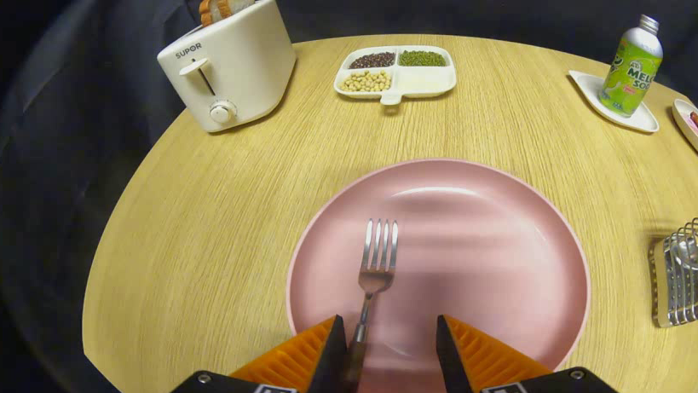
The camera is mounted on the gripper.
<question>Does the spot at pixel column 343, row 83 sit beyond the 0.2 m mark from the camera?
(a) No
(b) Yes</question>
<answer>b</answer>
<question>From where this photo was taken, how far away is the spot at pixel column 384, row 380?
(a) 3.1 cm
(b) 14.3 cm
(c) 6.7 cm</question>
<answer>b</answer>
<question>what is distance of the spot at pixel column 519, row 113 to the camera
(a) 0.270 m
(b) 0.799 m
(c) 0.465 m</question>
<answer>a</answer>
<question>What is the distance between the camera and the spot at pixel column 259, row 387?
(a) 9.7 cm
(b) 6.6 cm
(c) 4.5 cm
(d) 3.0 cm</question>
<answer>b</answer>
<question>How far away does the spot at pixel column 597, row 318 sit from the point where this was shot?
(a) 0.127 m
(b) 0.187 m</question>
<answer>a</answer>
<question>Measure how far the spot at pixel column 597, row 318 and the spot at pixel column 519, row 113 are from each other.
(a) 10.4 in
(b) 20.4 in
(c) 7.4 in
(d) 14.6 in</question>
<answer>a</answer>
